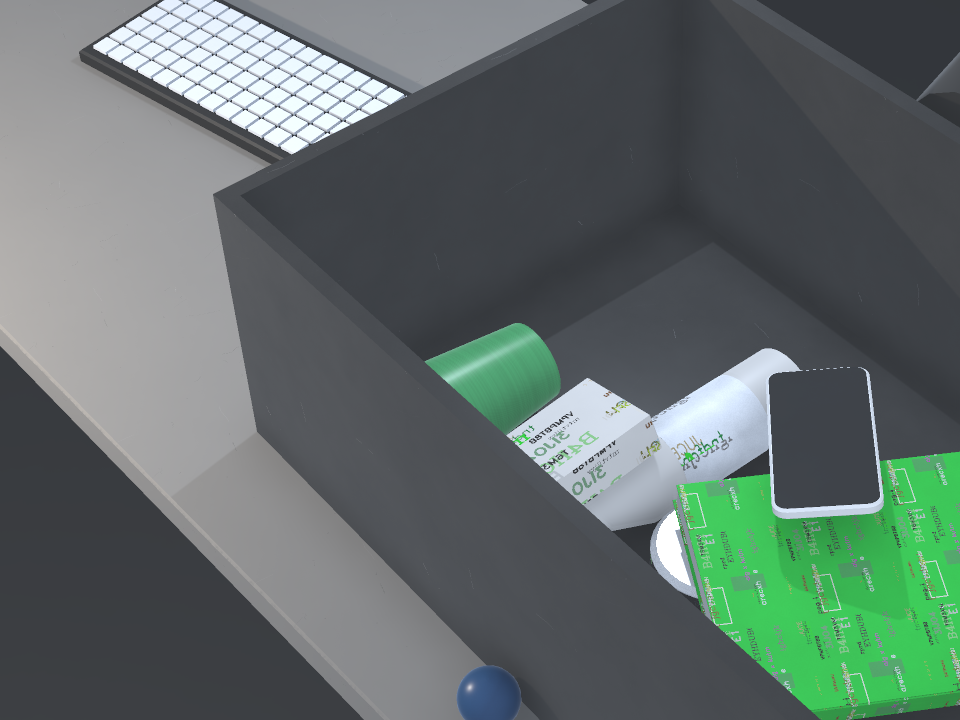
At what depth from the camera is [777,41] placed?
1383mm

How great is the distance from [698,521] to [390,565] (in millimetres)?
211

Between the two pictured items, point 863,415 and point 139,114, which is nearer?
point 863,415

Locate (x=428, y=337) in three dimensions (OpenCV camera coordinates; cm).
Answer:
(-3.8, -1.6, 148.0)

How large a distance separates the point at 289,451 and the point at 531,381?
0.576ft

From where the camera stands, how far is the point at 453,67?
1730 millimetres

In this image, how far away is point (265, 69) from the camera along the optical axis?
1.713m

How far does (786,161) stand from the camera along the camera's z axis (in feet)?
4.727

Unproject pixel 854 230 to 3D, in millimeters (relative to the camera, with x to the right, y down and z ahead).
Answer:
(262, -90, 1414)

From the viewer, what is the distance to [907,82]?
283.2 cm

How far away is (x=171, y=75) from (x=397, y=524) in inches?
22.99

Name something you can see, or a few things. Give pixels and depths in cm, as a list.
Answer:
- ball (488, 694): 122.0 cm

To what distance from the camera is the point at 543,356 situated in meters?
1.380

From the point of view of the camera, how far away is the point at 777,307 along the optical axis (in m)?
1.496

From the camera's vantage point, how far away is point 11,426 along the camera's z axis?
2.442 m

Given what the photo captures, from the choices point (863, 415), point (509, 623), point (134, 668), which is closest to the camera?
point (509, 623)

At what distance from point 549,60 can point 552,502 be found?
420 millimetres

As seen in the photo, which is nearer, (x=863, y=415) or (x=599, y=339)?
(x=863, y=415)
